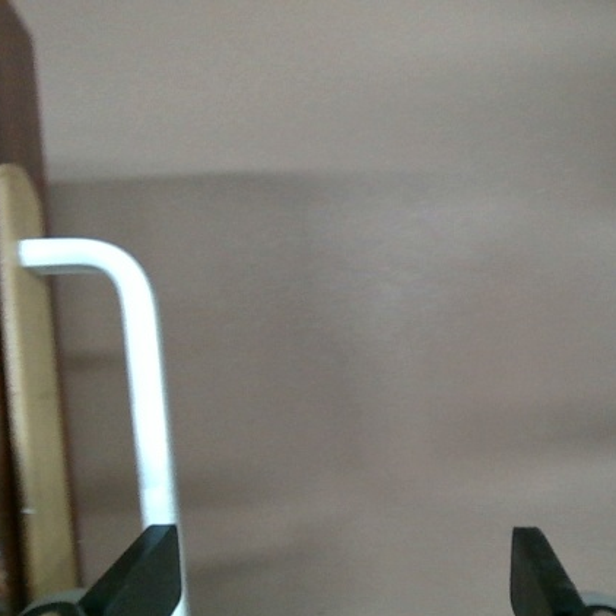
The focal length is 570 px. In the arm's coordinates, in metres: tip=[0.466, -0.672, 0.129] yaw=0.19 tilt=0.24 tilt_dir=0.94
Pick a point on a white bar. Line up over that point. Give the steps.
White bar: pixel (48, 256)
Spot straight below the gripper: (318, 494)
Offset right in the picture ≈ -0.080 m
Offset up in the picture ≈ 0.089 m
Picture right, in the arm's axes = (cos(yaw), sin(yaw)) = (cos(0.19), sin(0.19)) = (0.982, 0.189)
Picture up, in the arm's axes = (-sin(yaw), cos(yaw)) = (-0.189, 0.982)
Move = offset right × picture right + offset up × picture up = -0.080 × (0.982, 0.189) + 0.089 × (-0.189, 0.982) = (-0.095, 0.072) m
Target = tip + move = (0.466, -0.672) + (-0.095, 0.072) = (0.371, -0.600) m
Distance to move = √((-0.095)² + 0.072²) = 0.119 m
Already lined up (within 0.02 m)? 0.119 ≥ 0.02, so no
